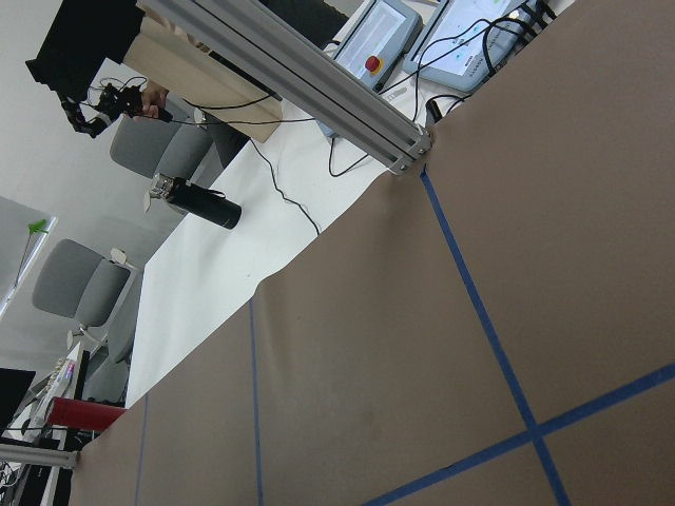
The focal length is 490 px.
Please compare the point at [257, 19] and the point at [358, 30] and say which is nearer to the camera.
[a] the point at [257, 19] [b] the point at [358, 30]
[a] the point at [257, 19]
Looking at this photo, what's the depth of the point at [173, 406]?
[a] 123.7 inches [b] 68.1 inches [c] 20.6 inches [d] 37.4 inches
[d] 37.4 inches
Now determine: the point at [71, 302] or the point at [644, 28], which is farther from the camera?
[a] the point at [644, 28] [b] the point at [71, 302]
[b] the point at [71, 302]
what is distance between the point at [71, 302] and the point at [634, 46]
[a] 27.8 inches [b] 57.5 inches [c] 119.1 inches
[c] 119.1 inches
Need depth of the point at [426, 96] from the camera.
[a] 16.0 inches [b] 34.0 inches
[b] 34.0 inches
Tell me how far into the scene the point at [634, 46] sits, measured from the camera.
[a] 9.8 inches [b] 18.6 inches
[b] 18.6 inches
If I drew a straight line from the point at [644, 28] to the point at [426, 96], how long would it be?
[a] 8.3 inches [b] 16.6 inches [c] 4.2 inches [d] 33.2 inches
[b] 16.6 inches
